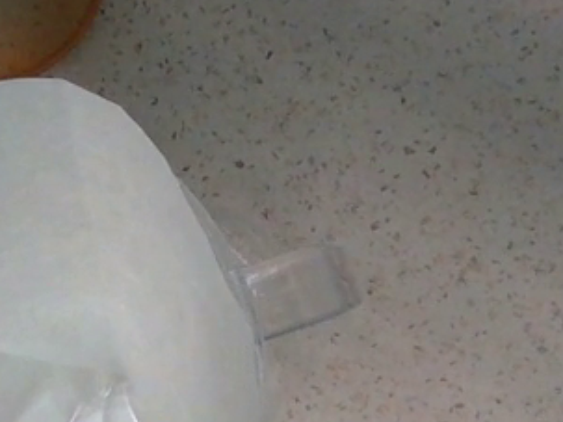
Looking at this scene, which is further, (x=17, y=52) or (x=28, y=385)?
(x=17, y=52)

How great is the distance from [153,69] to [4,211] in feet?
0.654

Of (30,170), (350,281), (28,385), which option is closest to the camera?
(30,170)

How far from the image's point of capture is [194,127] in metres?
0.316

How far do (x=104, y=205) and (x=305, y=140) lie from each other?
0.189 meters

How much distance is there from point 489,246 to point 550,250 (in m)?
0.025

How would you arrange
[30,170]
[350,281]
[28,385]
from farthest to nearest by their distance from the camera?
[350,281], [28,385], [30,170]

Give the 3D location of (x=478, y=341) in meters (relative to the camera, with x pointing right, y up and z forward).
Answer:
(0.081, -0.054, 0.299)

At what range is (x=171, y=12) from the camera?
32.3cm

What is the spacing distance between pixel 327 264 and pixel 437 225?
48 mm

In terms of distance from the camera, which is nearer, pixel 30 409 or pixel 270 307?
pixel 30 409

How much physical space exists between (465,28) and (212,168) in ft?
0.396

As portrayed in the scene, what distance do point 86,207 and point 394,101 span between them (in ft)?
0.669

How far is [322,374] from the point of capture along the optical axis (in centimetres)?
30.1

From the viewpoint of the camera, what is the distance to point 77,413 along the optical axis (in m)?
0.156

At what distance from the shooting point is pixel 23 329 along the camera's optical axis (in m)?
0.149

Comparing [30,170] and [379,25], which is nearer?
[30,170]

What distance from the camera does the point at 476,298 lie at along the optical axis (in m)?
0.301

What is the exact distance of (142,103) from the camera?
0.318m

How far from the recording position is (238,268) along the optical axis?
0.309 meters

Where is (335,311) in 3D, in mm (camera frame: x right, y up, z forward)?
(22, -42, 304)

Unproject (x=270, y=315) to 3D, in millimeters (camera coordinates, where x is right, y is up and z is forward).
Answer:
(-5, -44, 305)

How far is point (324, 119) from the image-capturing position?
31.4 centimetres
